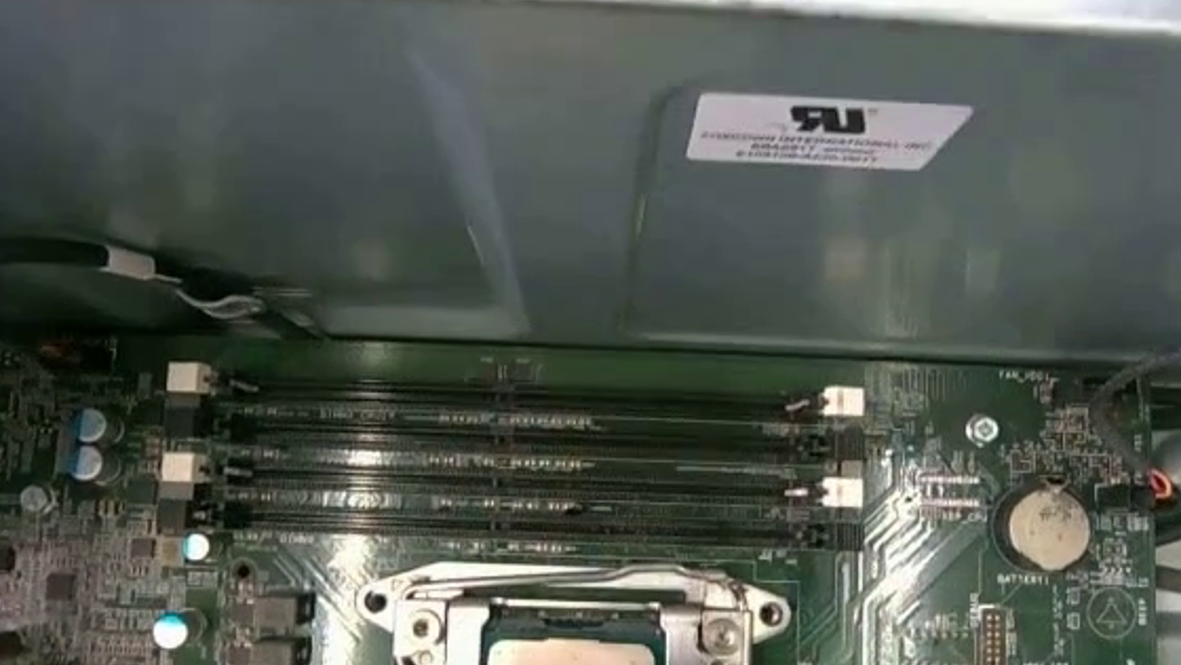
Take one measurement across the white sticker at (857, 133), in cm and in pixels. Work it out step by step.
Actual size ≈ 3.0 cm
Opposite edges: (695, 126), (950, 138)
Apparent size = sqrt((950 - 695)^2 + (138 - 126)^2) = 255 px
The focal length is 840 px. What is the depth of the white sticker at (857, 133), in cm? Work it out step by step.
Distance = focal length * actual size / apparent size = 840 * 3.0 / 255 = 9.9 cm
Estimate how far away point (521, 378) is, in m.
0.203
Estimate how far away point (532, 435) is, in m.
0.201
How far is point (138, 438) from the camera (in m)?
0.200
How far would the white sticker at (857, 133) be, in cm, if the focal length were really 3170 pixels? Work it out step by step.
Distance = focal length * actual size / apparent size = 3170 * 3.0 / 255 = 37.3 cm
